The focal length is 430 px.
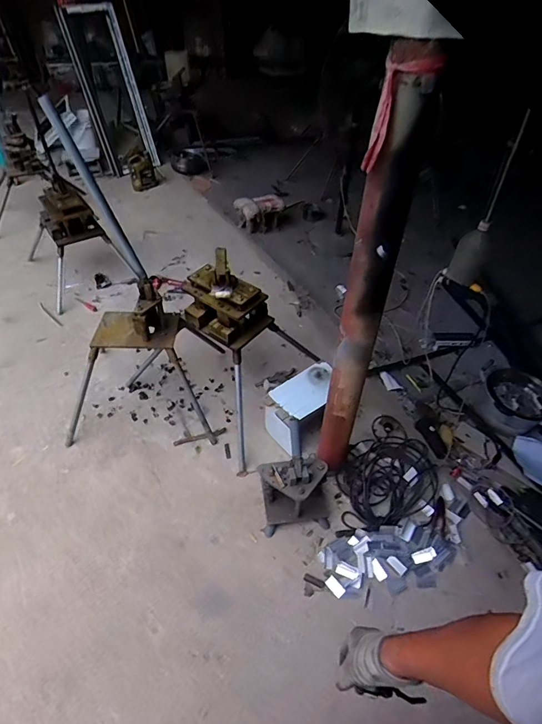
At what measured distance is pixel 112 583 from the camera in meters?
1.400

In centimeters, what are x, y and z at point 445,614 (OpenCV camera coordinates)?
(56.3, 81.5, 138.0)

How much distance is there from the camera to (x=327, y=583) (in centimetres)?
141.5

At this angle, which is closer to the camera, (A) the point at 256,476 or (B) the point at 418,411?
(A) the point at 256,476

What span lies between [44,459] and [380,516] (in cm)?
132.8

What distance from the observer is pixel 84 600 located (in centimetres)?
136.2

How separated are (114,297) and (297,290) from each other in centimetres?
110.9

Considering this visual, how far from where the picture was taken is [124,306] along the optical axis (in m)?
2.589

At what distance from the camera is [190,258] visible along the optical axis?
8.937 feet

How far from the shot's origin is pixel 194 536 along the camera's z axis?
150.8cm

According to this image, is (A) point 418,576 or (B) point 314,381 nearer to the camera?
(A) point 418,576

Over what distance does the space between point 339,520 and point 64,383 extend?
1383 millimetres

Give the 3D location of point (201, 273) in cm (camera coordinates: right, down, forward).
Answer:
(-27.0, -34.4, 165.6)

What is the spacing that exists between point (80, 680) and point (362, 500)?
1.026 m

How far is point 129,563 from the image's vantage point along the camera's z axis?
1442mm

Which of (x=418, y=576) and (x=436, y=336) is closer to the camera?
(x=418, y=576)

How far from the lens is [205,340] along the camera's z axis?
200.8cm

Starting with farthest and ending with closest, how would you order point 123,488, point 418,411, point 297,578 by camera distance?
point 418,411, point 123,488, point 297,578

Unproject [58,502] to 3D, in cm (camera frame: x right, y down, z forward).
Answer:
(-79.4, 52.6, 159.6)

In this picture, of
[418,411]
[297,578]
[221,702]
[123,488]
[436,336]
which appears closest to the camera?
[221,702]

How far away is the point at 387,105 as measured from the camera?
793 mm

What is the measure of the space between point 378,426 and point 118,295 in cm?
172.3

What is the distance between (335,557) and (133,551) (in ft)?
2.287
